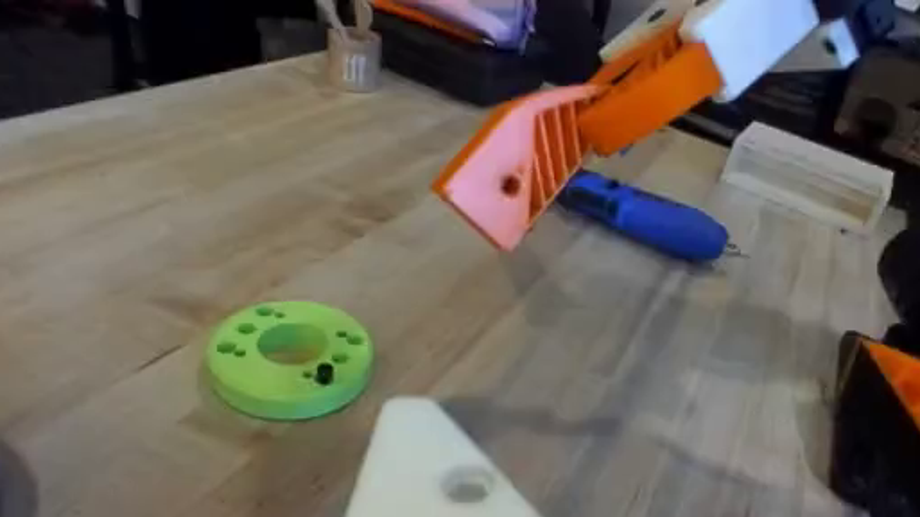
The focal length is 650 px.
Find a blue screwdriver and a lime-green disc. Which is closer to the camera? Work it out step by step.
Blue screwdriver: at (659, 223), depth: about 59.0 cm
Lime-green disc: at (289, 349), depth: about 39.4 cm
Depths: 39.4 < 59.0
Closer: lime-green disc
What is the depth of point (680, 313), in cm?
53.7
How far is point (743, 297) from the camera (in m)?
0.580
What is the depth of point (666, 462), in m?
0.395
